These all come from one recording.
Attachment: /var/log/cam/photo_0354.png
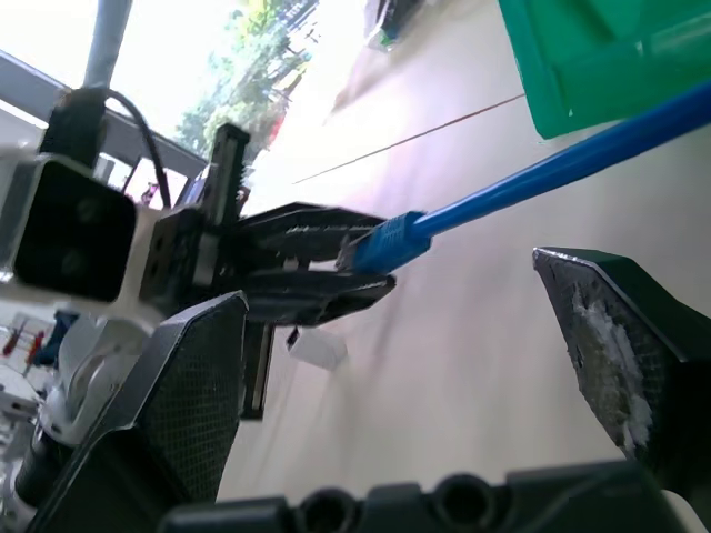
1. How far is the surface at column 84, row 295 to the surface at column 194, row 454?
10.3 cm
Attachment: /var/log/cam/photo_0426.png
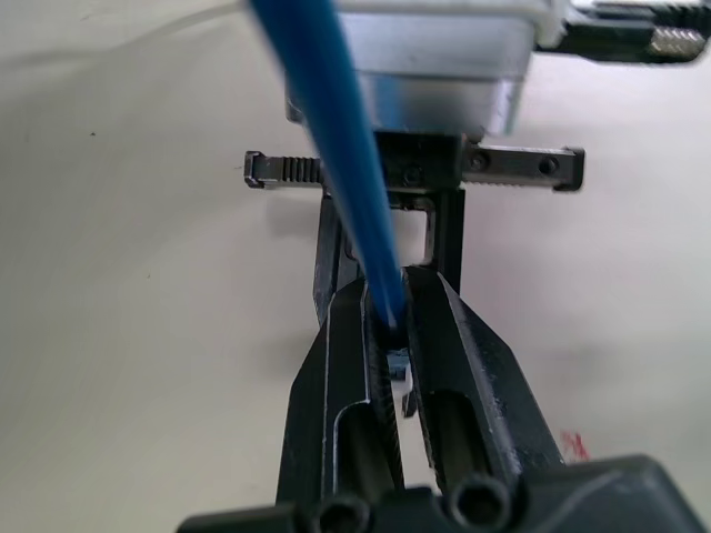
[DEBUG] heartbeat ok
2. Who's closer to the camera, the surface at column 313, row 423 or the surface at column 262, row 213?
the surface at column 313, row 423
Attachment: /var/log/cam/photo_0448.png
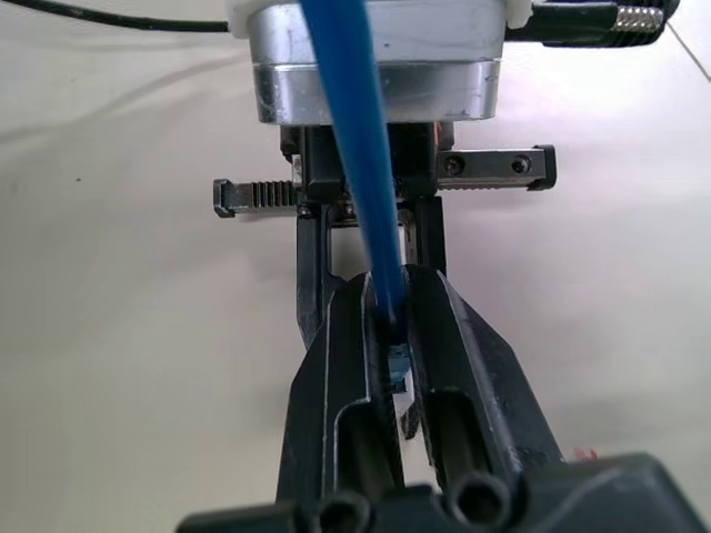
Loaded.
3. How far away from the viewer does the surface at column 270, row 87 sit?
8.4 cm
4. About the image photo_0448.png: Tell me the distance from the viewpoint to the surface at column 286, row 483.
6.0 cm
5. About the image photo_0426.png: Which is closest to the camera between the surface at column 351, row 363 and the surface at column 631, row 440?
the surface at column 351, row 363
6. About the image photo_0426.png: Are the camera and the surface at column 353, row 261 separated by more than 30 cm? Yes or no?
no
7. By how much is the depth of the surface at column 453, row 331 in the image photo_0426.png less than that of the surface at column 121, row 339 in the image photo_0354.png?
15.2 cm
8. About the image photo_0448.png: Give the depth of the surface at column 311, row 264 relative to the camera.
13.8 cm
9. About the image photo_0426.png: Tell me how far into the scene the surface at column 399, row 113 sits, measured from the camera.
9.3 cm
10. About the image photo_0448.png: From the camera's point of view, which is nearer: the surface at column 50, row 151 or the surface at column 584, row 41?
the surface at column 584, row 41
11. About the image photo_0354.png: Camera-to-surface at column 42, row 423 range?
24.3 cm
